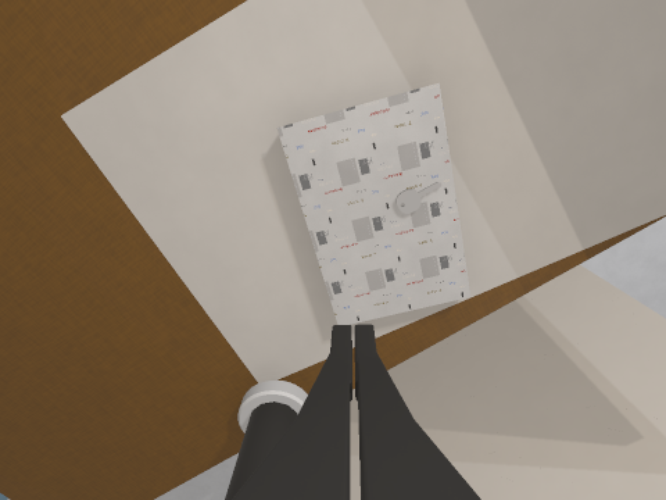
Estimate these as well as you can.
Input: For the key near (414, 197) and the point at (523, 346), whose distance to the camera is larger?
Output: point at (523, 346)
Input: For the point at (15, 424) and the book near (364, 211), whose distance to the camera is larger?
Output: point at (15, 424)
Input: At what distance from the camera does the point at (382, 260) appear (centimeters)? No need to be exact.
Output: 36
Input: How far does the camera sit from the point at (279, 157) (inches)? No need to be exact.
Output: 13
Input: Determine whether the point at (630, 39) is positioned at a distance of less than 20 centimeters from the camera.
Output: No
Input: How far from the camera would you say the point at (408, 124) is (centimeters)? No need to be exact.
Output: 31
